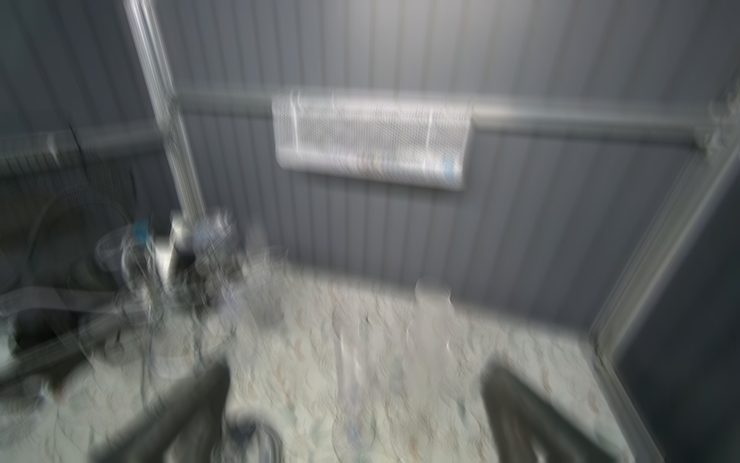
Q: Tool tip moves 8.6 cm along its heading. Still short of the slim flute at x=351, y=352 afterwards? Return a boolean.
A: true
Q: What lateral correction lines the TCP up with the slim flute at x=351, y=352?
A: 0.3 cm to the left
